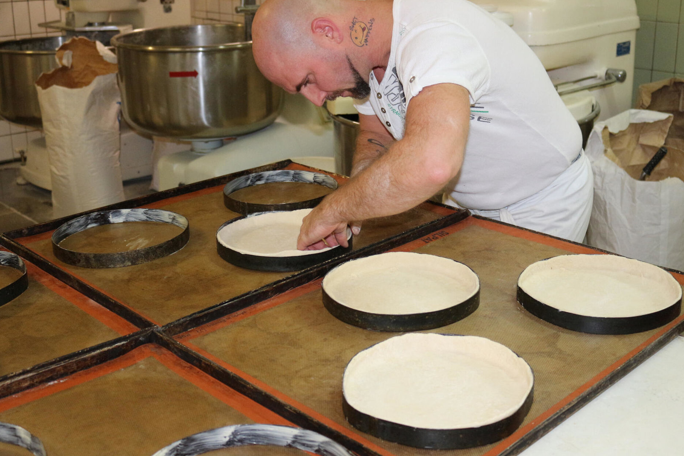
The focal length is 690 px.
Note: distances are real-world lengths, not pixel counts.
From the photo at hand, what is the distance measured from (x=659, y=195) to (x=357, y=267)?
1.38 meters

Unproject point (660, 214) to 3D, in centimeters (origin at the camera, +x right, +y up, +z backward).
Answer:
(106, 5, -229)

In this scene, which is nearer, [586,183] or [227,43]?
[586,183]

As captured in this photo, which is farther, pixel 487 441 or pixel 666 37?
pixel 666 37

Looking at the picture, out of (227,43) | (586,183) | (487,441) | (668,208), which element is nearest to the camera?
(487,441)

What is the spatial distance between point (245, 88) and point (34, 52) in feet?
4.53

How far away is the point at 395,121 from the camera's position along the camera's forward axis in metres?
1.66

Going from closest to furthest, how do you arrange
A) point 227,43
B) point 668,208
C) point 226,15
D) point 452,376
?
point 452,376
point 668,208
point 227,43
point 226,15

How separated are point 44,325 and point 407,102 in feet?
2.46

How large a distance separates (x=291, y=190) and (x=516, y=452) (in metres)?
1.14

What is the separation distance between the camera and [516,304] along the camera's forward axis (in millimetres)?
1228

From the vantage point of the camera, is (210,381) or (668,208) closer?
(210,381)

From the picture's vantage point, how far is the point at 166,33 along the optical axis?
9.31 ft

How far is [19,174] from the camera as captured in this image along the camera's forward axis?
4.35 m

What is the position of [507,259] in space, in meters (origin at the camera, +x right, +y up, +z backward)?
(0.34, -0.06, -1.41)

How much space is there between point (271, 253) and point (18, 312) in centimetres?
49

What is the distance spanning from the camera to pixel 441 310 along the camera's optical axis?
1133 millimetres

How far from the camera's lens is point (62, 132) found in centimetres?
307

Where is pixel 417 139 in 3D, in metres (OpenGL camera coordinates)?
(0.13, 0.15, -1.19)

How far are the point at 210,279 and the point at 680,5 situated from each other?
236 centimetres

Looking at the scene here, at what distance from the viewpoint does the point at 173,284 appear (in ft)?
4.40

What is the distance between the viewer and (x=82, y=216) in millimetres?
1632

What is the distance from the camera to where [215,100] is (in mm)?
2525
